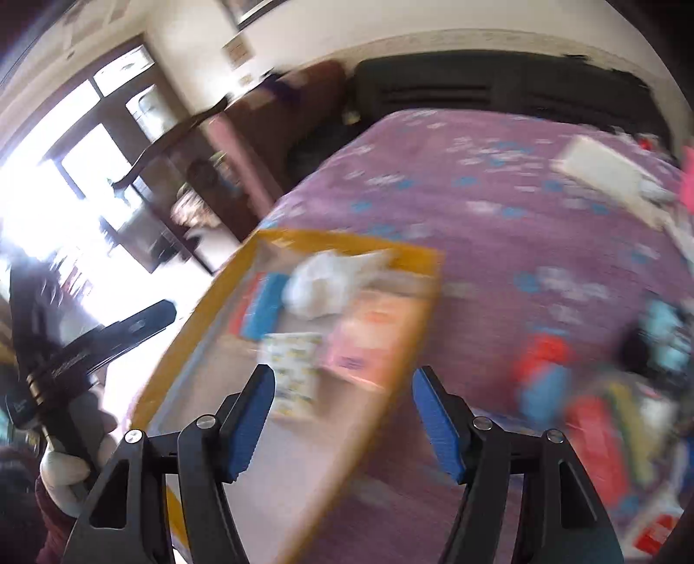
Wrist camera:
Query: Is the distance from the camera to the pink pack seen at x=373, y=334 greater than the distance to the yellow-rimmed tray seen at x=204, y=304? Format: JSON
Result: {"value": false}
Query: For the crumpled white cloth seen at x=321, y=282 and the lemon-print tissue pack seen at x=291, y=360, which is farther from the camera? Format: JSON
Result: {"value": "crumpled white cloth"}
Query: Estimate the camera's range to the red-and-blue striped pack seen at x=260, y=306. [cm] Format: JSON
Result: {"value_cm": 27.1}
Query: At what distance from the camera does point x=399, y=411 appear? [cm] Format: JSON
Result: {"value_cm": 18.4}
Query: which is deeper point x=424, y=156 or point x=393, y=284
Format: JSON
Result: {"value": "point x=424, y=156"}
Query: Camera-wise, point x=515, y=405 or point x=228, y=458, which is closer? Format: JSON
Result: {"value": "point x=228, y=458"}
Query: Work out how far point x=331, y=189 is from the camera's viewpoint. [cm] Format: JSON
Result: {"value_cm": 38.7}
